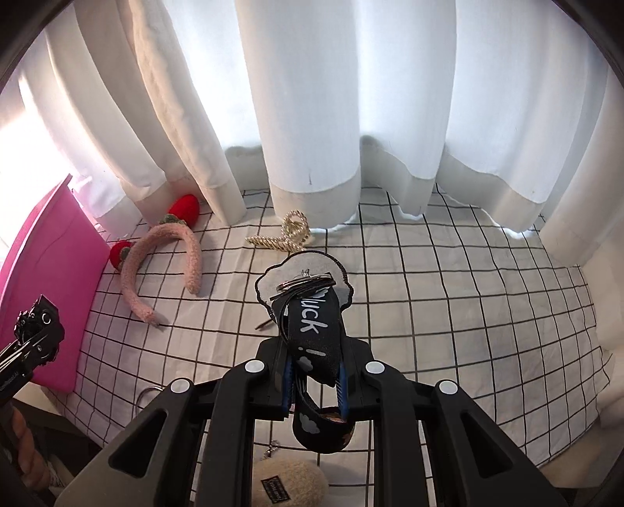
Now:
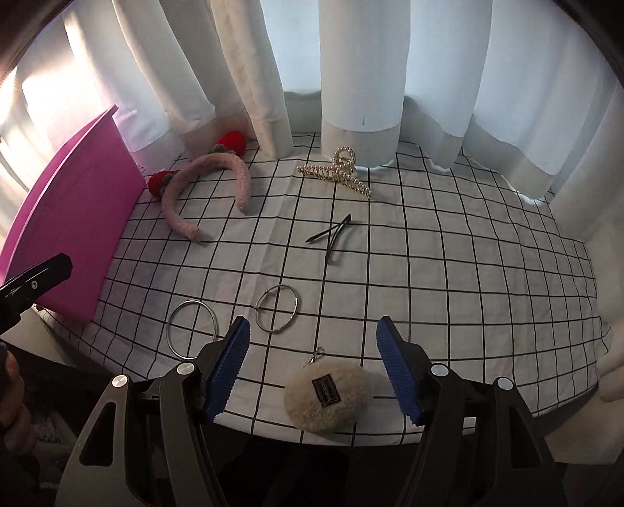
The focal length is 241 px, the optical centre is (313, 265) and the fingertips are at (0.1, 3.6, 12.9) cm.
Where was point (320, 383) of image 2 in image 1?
[269, 483]
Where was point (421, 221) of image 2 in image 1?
[386, 290]
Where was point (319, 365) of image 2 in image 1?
[269, 463]
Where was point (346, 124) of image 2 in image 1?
[291, 186]
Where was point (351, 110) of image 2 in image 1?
[295, 169]
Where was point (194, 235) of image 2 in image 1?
[149, 320]
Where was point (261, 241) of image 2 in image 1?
[212, 328]
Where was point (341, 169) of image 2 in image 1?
[291, 240]
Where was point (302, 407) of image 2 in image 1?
[255, 501]
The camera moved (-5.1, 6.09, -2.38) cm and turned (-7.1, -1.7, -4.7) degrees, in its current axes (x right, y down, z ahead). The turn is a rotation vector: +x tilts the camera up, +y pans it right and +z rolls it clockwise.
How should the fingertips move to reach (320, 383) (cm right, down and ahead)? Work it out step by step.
In image 1: (269, 483)
Lens distortion: too large to triangulate
Depth ≈ 17.7 cm
Right of the camera ≈ 0.6 cm
Down from the camera ≈ 9.5 cm
From the fingertips = (right, down, depth) - fingertips = (0.6, 9.5, 17.7) - (0.1, 3.6, 12.9) = (0.5, 5.9, 4.8) cm
Between the fingers? no
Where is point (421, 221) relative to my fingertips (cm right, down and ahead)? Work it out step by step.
In image 1: (386, 290)
Lens distortion: too large to triangulate
Depth ≈ 28.6 cm
Right of the camera ≈ 14.0 cm
Down from the camera ≈ -5.7 cm
From the fingertips = (right, down, depth) - fingertips = (14.0, -5.7, 28.6) - (0.1, 3.6, 12.9) = (13.9, -9.3, 15.7) cm
Between the fingers? no
